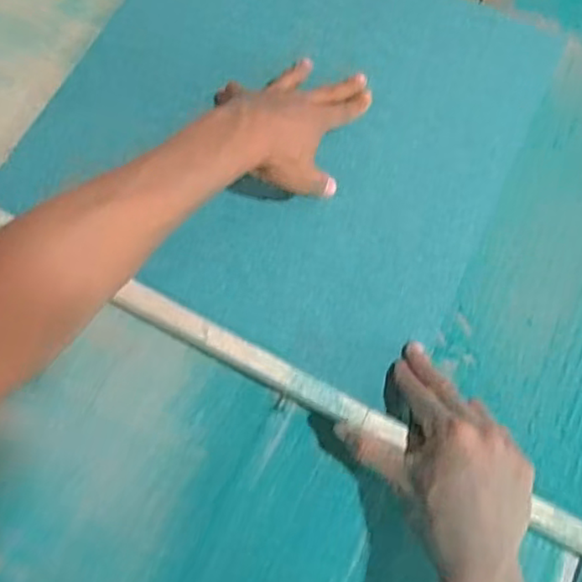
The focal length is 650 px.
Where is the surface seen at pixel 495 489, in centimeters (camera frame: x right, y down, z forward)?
(13.6, 12.9, 44.3)

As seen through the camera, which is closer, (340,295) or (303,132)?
(303,132)

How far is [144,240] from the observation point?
37.4cm

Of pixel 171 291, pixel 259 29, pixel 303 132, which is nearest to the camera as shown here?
pixel 303 132

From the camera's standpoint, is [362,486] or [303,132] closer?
[303,132]

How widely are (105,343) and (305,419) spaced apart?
6.98 inches

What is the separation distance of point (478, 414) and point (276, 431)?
164 mm

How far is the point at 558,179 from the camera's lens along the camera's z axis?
0.58 metres

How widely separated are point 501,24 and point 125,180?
42.5 centimetres

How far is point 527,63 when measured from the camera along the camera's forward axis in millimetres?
589

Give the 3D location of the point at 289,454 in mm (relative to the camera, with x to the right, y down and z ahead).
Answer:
(0, 129, 542)

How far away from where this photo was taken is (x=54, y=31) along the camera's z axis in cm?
61.3

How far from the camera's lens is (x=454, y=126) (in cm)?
57.5

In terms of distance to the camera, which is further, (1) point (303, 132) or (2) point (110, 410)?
(2) point (110, 410)

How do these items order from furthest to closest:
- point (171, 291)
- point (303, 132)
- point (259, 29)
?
1. point (259, 29)
2. point (171, 291)
3. point (303, 132)

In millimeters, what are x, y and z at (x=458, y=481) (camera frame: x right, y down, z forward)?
(110, 122, 439)

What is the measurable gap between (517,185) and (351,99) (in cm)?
16.8

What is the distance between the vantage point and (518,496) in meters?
0.46

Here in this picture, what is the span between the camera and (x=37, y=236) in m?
0.33

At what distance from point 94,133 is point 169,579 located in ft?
1.20

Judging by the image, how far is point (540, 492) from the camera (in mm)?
530

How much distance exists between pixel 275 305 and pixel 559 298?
0.24 m

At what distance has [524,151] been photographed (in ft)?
1.89
